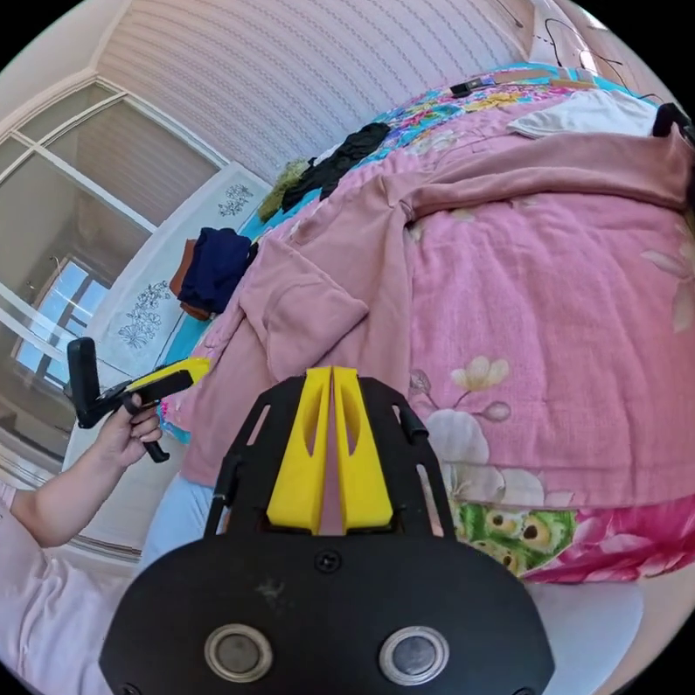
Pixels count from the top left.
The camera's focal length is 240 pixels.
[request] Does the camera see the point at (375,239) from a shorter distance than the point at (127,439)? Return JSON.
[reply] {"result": false}
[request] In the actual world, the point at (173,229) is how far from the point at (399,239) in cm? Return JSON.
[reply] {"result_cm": 144.2}
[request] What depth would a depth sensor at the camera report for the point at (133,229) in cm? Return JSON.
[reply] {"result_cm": 101.0}
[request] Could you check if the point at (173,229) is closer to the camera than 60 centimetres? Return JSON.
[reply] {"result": false}
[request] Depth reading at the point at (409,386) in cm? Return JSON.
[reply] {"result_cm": 17.9}
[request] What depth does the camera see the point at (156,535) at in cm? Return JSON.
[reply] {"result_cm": 24.1}
